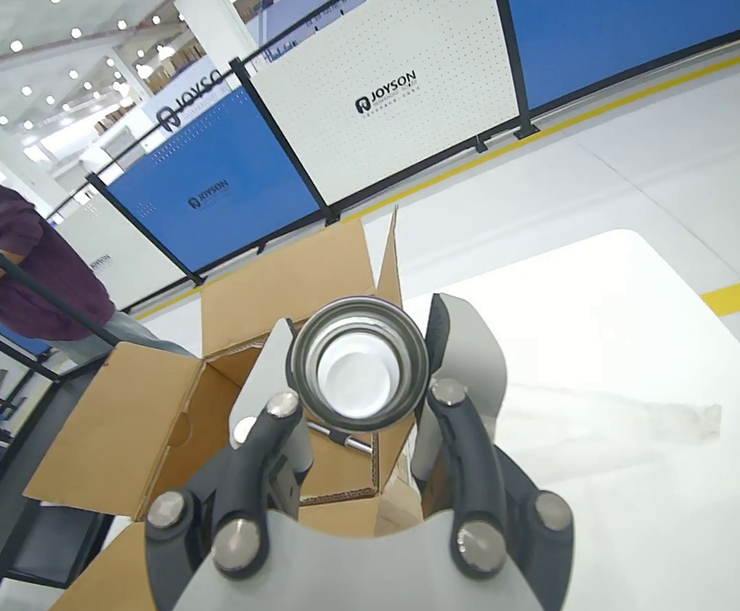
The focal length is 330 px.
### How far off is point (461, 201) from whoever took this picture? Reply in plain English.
It's roughly 6.4 feet from the lens.

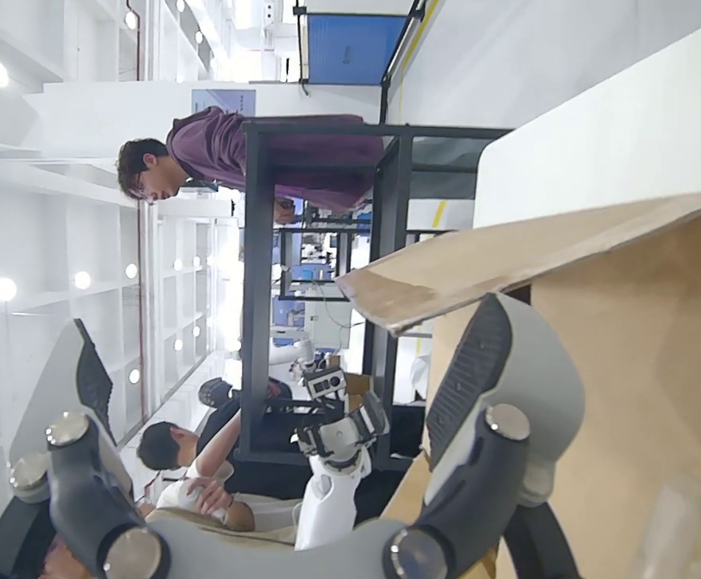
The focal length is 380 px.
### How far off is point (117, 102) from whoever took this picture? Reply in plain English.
It's roughly 9.6 feet from the lens.

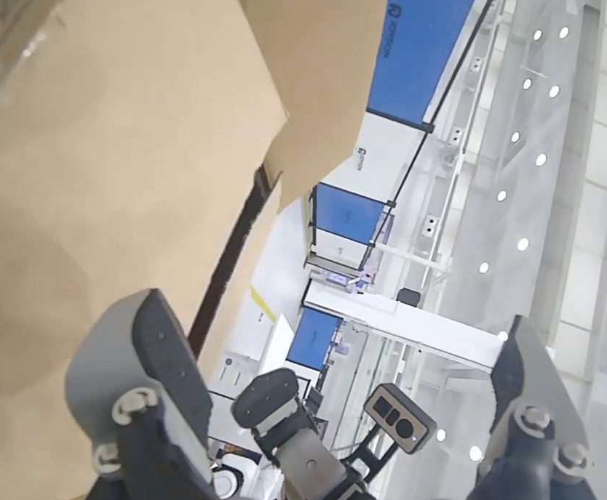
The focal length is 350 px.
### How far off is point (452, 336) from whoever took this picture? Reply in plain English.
It's roughly 17.4 feet from the lens.

